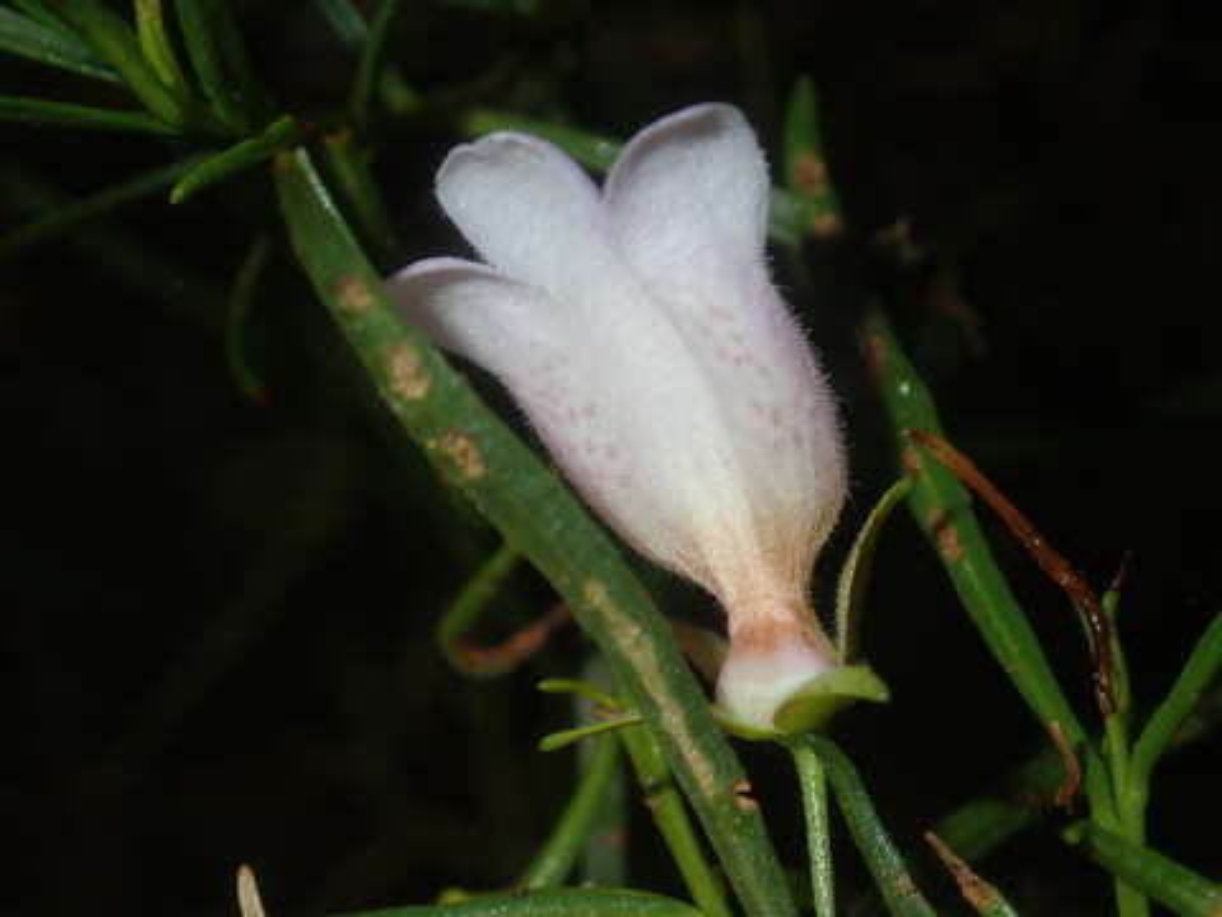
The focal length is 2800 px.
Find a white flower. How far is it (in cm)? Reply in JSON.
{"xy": [655, 365], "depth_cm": 8.6}
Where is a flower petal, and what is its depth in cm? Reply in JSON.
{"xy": [731, 314], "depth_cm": 8.7}
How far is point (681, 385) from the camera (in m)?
0.087
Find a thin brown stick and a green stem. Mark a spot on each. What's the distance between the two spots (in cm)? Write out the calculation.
Thin brown stick: at (1039, 556), depth ≈ 8.9 cm
Green stem: at (973, 548), depth ≈ 9.2 cm
Gap in the image plane ≈ 0.2 cm
Depth gap = 9.2 - 8.9 = 0.3 cm
Total distance = √(gap in the image plane² + depth gap²) = √(0.2² + 0.3²) = 0.4 cm
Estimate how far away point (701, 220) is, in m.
0.087
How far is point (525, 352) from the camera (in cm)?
8.8
